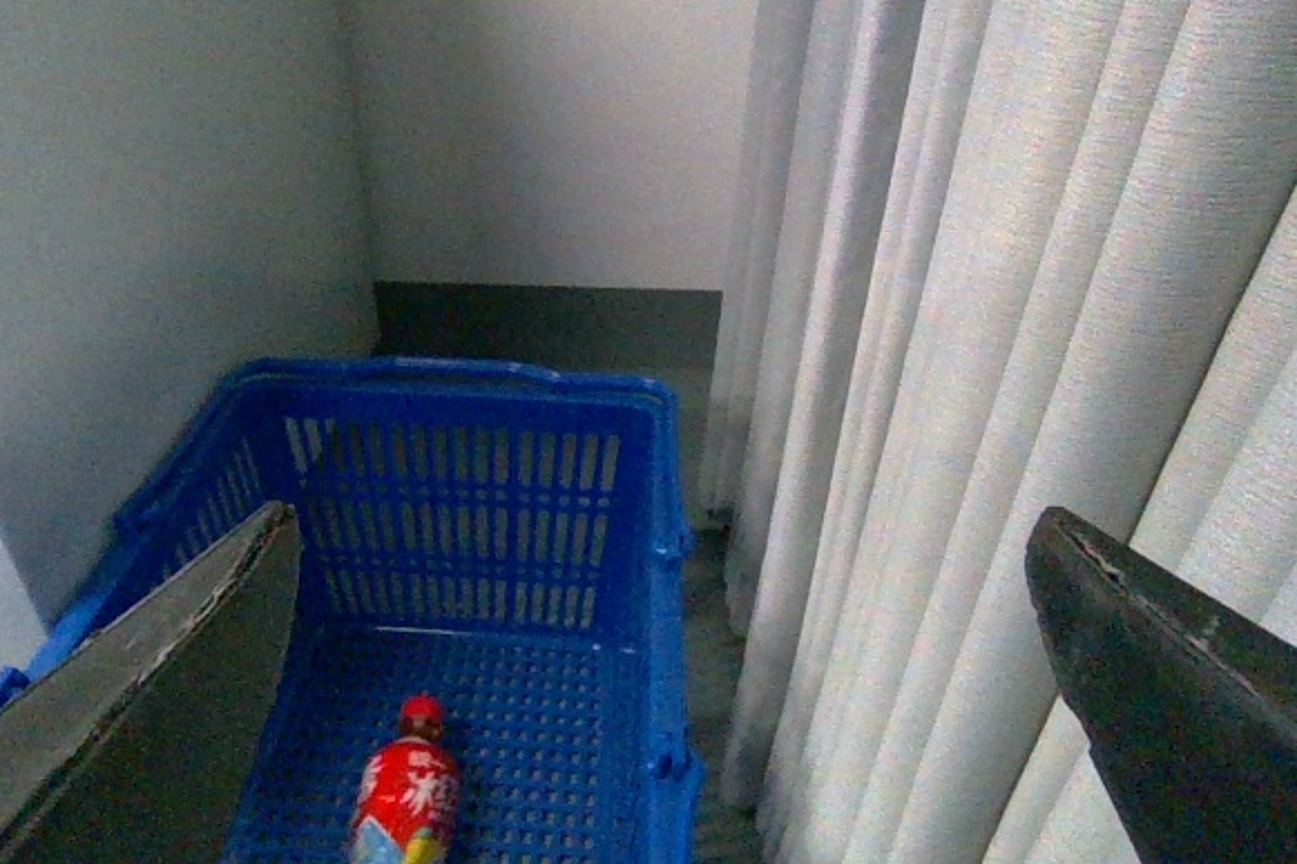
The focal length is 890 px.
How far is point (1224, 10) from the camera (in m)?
0.216
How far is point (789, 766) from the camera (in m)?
0.594
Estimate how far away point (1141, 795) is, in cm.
8.2
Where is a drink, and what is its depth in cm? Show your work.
Pixel: (407, 793)
Edge pixels: (362, 775), (457, 785)
Span in the image = sqrt((457 - 362)^2 + (785 - 775)^2) = 96 px
Real span ≈ 6.4 cm
Depth = focal length * real span / span in the image = 890 * 6.4 / 96 = 59.3 cm
